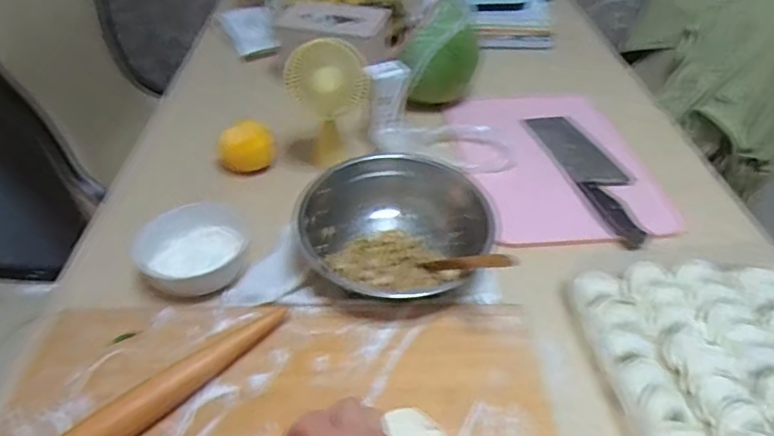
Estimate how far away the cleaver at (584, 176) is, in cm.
69.0
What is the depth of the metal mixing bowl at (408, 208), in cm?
54.6
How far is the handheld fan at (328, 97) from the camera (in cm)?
65.1
